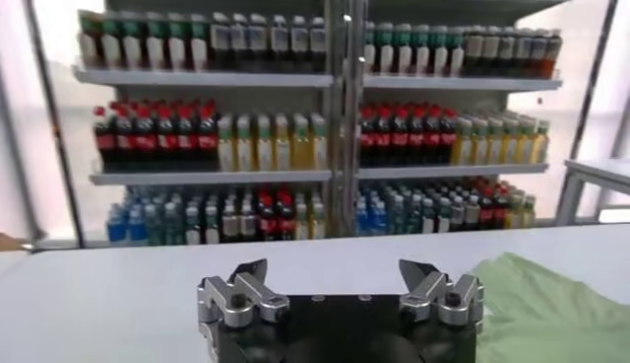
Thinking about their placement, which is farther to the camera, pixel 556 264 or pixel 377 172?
pixel 377 172

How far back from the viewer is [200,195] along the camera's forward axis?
1.420 meters

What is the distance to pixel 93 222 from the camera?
1712 mm

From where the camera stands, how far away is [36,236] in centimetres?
180.3

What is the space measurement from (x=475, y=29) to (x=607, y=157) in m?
1.675

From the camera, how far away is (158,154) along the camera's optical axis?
1.192 metres

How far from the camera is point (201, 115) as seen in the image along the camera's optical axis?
1.198 m

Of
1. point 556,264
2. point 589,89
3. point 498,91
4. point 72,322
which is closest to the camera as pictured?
point 72,322

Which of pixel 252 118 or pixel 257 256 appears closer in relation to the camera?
pixel 257 256

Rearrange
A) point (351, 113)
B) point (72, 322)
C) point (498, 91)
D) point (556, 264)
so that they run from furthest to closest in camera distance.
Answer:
point (498, 91), point (351, 113), point (556, 264), point (72, 322)

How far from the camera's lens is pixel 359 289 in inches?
18.01

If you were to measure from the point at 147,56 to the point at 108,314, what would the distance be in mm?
1008

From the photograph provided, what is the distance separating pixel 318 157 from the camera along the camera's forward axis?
1276mm

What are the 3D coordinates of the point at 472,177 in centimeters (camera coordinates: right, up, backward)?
(77.2, 4.8, -159.2)

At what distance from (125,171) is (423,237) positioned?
1077mm

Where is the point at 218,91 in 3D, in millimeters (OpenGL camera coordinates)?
(-430, 422, -1435)

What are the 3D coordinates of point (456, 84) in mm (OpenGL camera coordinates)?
(552, 399, -1264)

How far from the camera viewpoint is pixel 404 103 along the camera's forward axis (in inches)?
61.08

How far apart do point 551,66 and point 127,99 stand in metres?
1.813

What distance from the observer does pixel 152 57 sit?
1.115 meters

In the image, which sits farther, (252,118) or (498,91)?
(498,91)

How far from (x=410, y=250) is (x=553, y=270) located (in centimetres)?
22.0

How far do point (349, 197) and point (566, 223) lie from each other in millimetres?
882
